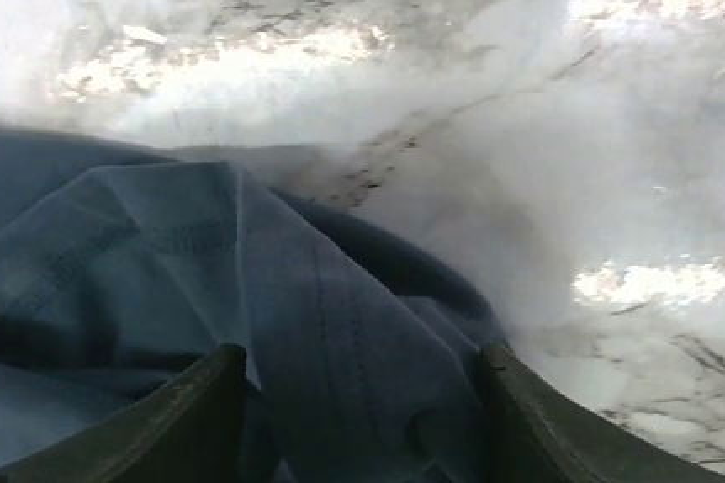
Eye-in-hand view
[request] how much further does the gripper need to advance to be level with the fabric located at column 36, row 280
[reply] About 3.7 centimetres.
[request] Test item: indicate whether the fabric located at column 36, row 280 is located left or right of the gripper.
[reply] Left.
